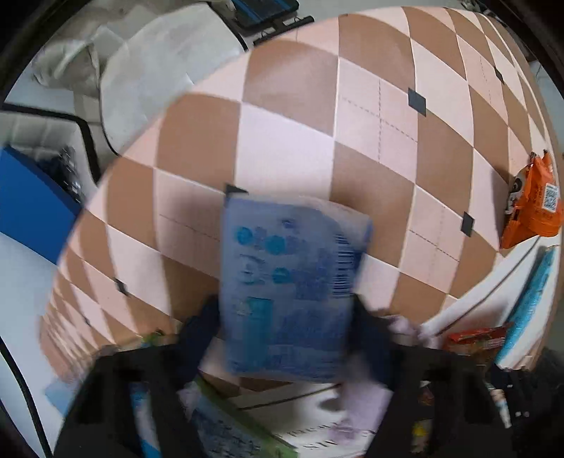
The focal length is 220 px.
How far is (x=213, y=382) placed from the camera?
0.489 ft

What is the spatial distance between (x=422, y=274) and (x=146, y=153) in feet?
0.607

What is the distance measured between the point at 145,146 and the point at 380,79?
5.62 inches

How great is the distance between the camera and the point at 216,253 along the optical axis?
0.383 ft

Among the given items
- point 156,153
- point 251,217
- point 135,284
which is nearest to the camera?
point 251,217

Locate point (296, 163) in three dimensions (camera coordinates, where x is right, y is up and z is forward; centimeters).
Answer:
(0.6, 3.8, 10.3)

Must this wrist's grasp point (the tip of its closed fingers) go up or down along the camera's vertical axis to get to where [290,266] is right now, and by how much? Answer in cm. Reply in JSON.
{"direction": "up", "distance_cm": 2.4}

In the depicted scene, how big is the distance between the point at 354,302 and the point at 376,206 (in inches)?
2.02

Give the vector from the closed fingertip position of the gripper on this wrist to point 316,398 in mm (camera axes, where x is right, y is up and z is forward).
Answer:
(28, -103, 18)

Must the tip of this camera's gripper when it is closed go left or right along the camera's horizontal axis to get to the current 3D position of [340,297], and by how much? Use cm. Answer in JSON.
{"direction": "right", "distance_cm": 2.4}

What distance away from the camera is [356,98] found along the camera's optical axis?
9.2cm

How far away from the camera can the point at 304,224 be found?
82 mm

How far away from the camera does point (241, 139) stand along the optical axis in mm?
101

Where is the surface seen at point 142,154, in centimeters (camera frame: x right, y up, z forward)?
(-8.7, 5.2, 10.3)

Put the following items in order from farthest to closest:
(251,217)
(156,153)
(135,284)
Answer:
(135,284) > (156,153) > (251,217)

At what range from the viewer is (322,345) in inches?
3.62

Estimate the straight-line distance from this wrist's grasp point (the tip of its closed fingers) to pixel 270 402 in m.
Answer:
0.114

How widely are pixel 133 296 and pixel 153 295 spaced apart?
23 millimetres

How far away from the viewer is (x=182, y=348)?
67 millimetres

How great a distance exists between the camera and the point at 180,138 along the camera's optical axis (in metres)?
0.101

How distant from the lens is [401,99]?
0.293ft

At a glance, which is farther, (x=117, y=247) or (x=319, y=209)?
(x=117, y=247)

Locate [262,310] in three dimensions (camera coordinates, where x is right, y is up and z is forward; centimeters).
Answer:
(-0.9, -3.0, 8.8)

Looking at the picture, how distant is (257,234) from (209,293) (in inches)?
2.57

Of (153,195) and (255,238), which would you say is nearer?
(255,238)

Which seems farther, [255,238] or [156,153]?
[156,153]

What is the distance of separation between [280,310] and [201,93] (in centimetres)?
11.9
